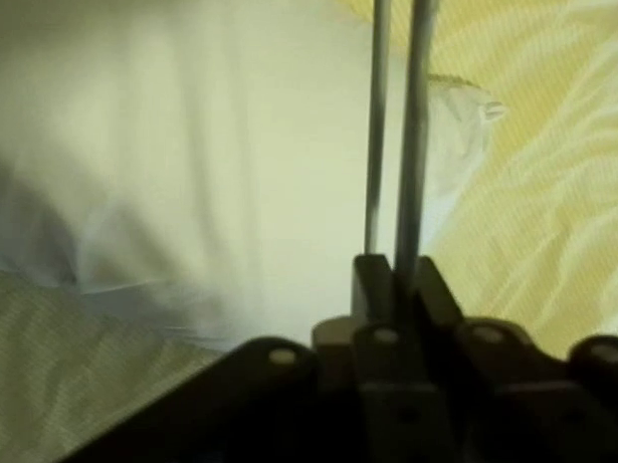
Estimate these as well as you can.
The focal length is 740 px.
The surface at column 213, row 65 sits 23.0 in from the camera.
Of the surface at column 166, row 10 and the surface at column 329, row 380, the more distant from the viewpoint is the surface at column 166, row 10.
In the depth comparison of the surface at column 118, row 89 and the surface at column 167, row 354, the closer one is the surface at column 118, row 89.
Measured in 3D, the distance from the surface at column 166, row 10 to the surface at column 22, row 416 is 24.9 in.
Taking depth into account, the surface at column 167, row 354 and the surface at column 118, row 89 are 20.3 in apart.
